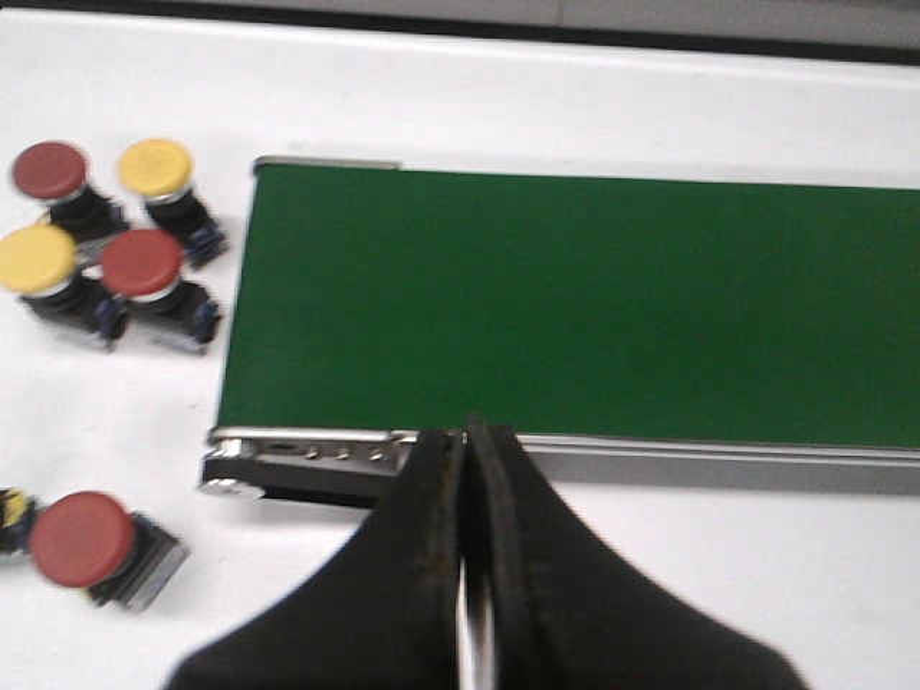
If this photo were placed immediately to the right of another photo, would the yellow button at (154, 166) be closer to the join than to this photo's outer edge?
yes

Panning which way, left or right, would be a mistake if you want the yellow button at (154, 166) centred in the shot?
right

